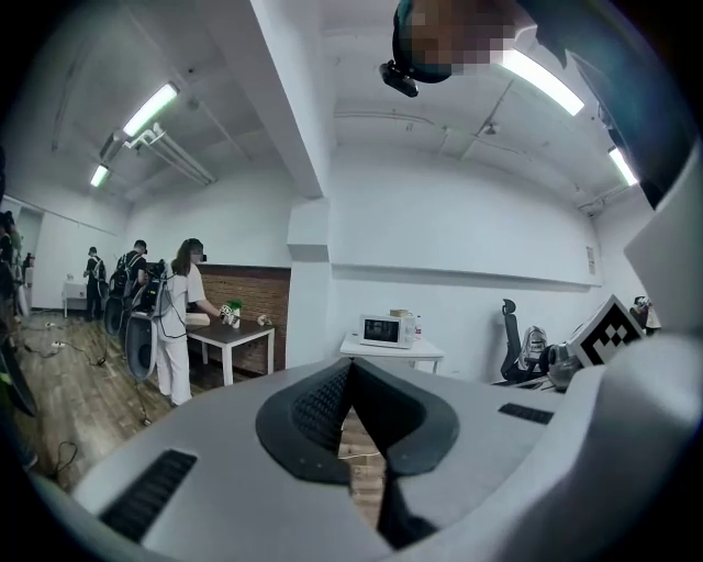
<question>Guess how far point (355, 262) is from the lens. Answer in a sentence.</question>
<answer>The range from the camera to point (355, 262) is 1.62 m.</answer>
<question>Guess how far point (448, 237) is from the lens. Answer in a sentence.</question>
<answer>The range from the camera to point (448, 237) is 1.58 m.</answer>
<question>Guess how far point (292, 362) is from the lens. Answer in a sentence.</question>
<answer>The range from the camera to point (292, 362) is 1.52 m.</answer>
